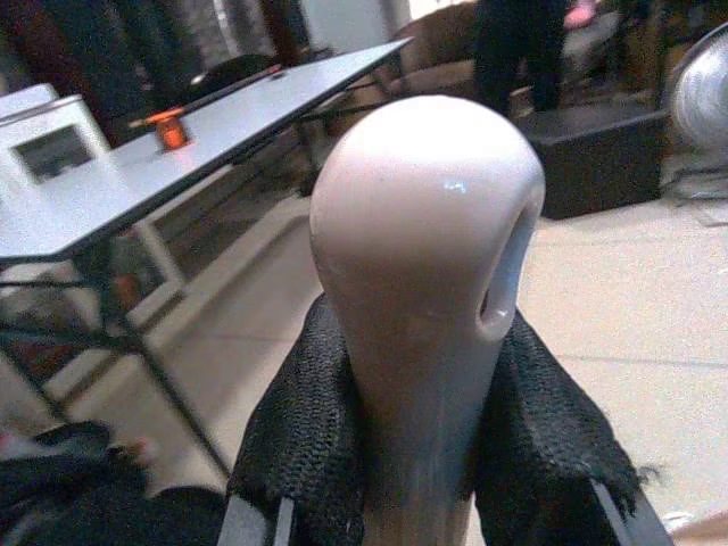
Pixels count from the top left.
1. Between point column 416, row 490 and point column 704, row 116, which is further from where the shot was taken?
point column 704, row 116
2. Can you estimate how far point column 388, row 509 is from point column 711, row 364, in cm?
approximately 107.9 cm
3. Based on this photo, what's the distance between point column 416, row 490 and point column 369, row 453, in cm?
approximately 1.2 cm
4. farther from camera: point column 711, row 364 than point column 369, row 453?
yes
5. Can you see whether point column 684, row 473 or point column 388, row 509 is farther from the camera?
point column 684, row 473
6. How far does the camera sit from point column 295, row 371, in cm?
approximately 6.7 cm
